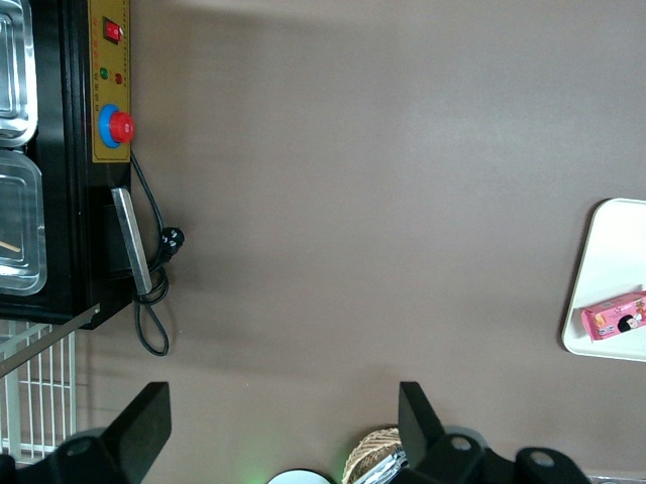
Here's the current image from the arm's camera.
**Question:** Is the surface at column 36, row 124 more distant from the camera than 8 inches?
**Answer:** Yes

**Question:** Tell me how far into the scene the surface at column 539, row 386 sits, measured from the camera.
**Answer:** 26.0 inches

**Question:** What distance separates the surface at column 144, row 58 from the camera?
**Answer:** 22.5 inches

